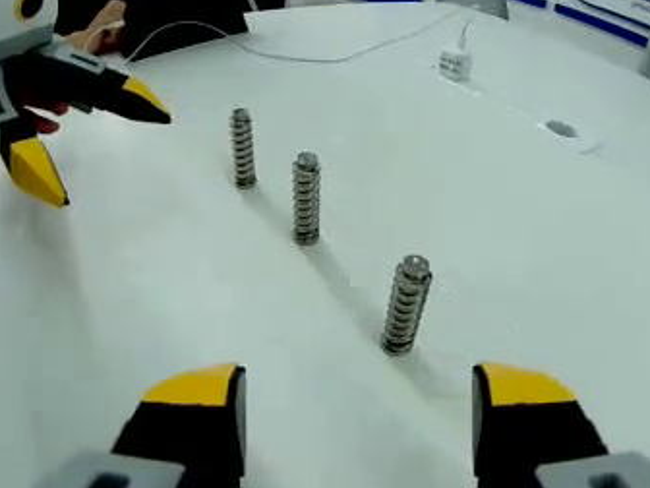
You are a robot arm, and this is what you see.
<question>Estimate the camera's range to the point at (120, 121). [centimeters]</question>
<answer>37.4 centimeters.</answer>
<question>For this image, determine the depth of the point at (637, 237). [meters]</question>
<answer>0.258 meters.</answer>
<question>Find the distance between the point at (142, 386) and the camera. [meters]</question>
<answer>0.174 meters.</answer>
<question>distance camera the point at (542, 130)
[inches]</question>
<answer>15.4 inches.</answer>
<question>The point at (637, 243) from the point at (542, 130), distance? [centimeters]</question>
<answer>18.8 centimeters.</answer>
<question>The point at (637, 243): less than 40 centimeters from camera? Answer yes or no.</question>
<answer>Yes.</answer>
